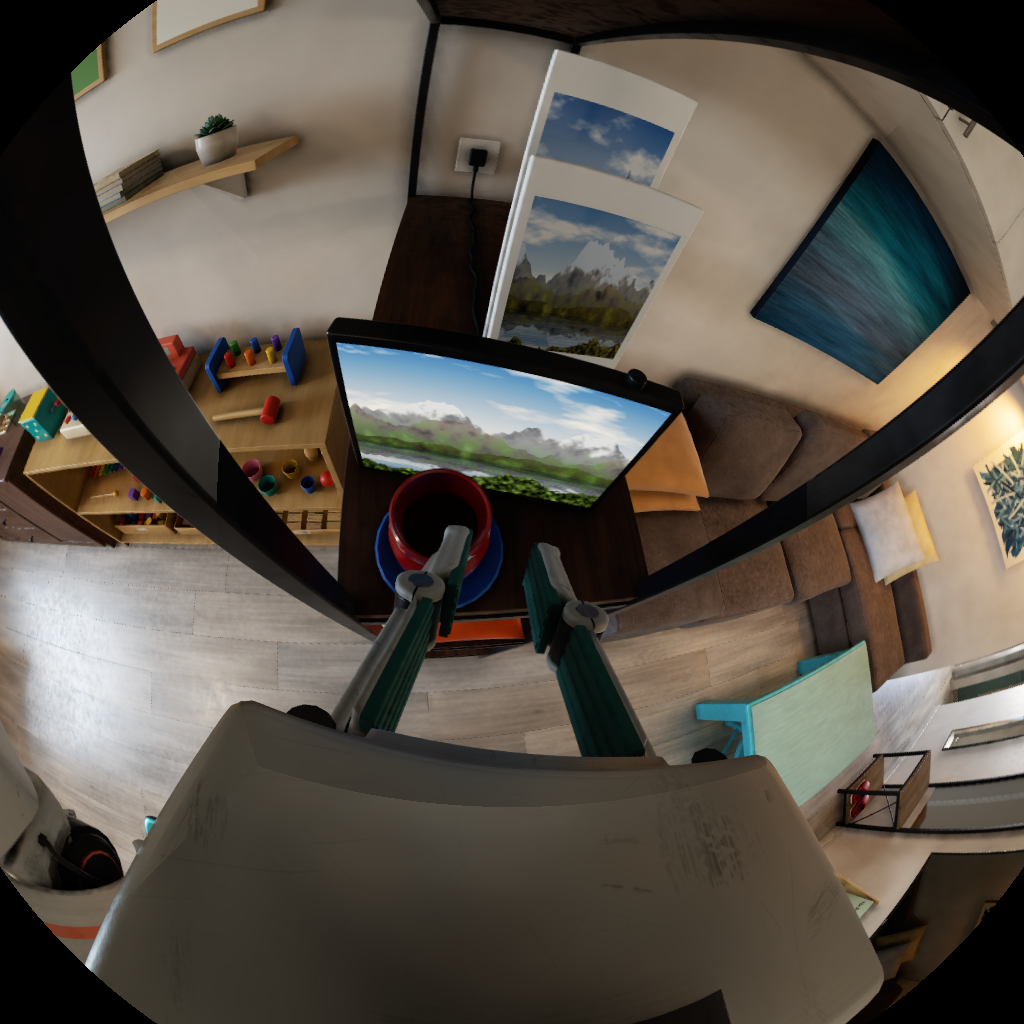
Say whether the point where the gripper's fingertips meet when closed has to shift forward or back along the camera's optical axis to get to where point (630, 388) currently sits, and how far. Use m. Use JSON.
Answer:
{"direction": "forward", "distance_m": 0.024}

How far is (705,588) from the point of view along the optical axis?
103.4cm

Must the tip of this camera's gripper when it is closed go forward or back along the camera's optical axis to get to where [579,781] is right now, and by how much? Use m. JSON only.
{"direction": "back", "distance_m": 0.126}

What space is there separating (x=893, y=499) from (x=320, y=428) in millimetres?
2865

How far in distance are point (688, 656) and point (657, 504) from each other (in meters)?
0.929

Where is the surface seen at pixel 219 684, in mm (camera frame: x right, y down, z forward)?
(-1179, 696, 1078)

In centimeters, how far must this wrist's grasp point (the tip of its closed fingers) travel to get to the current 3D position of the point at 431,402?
11.5

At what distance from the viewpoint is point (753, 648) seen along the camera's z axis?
162.2cm

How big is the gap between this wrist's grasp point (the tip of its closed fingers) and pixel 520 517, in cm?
14.8

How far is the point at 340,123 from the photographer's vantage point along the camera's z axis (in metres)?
0.394

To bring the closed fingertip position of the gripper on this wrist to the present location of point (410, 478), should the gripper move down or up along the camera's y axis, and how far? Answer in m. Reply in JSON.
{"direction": "up", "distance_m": 0.049}

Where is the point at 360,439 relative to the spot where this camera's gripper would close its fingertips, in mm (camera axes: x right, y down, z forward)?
(-107, -82, 91)

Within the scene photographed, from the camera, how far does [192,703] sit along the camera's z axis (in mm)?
1004

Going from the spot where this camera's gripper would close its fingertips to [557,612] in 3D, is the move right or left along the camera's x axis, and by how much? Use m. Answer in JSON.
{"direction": "right", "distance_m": 0.023}

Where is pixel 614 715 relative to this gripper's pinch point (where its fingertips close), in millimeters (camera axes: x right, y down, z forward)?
(32, 23, -88)

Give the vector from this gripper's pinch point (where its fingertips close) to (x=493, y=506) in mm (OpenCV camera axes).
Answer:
(-9, -33, 145)

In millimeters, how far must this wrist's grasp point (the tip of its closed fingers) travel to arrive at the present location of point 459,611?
118

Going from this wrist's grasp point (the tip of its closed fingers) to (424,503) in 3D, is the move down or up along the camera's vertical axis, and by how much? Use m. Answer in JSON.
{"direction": "up", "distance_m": 0.035}

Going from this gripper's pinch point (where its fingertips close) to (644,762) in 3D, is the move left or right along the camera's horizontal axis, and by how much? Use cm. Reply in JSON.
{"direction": "right", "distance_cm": 3.0}

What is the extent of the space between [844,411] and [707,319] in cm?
130.0
